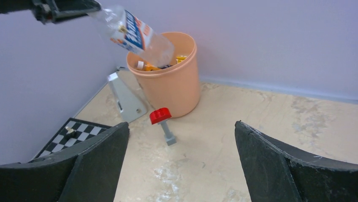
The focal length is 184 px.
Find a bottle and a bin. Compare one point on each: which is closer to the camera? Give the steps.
Bottle: pixel (135, 35), depth: about 37.4 cm
Bin: pixel (173, 84), depth: about 56.9 cm
Compare the depths: 37.4 < 56.9
Answer: bottle
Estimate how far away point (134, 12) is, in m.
0.747
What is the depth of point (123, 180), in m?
0.581
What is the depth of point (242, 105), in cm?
69.4
